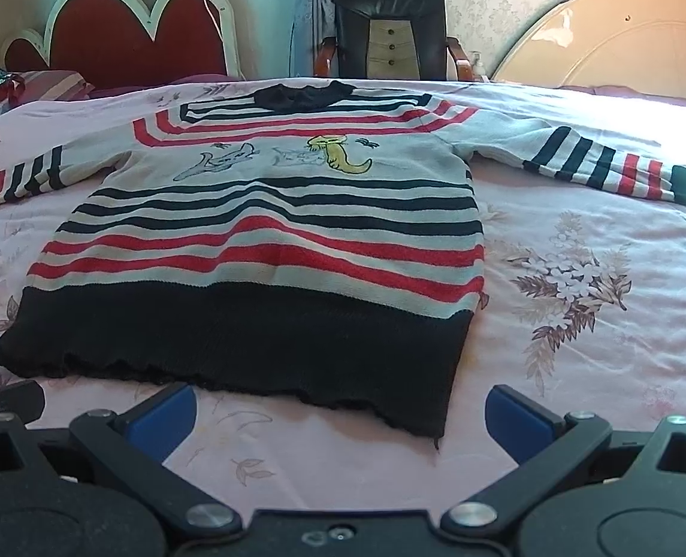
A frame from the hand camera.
Q: Pixel <656, 58> is how far from the camera? Give it in m.
A: approx. 1.48 meters
Q: Order pixel <101, 6> and pixel <224, 395> by distance to the camera: which is closest?
A: pixel <224, 395>
Q: Estimate the distance between the camera and pixel <355, 466>. Give it in m.
A: approx. 0.22 meters
Q: What's the range from the camera to pixel <208, 471>? Give it in m.
A: approx. 0.22 meters
Q: For the log: distance between pixel <497, 349> and pixel <208, 471>? Give it in m.
A: approx. 0.20 meters
Q: dist pixel <101, 6> to pixel <656, 58>? Give it in m.
A: approx. 2.59 meters
Q: In three-dimensional space, how far apart are pixel <224, 395> and pixel <355, 466>? Give it in m.
A: approx. 0.09 meters
